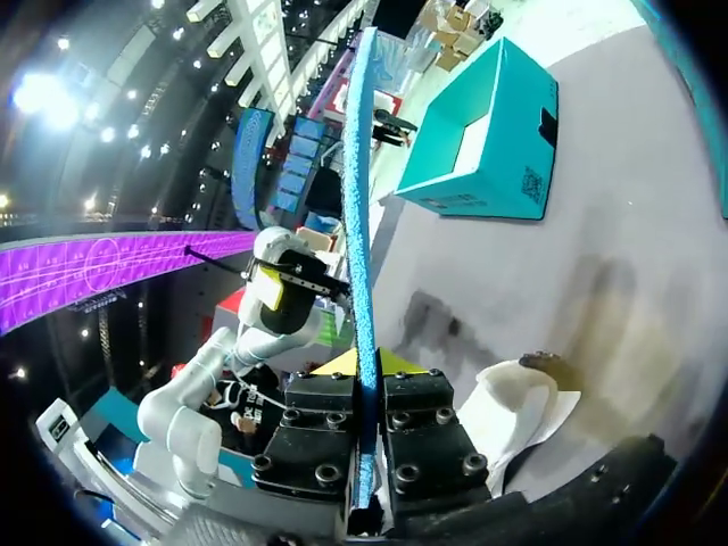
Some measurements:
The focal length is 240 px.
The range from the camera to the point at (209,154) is 581.5 centimetres.
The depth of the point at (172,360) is 550.0 centimetres.
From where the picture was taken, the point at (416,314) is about 58.6 centimetres away.
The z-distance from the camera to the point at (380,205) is 511.6 centimetres.
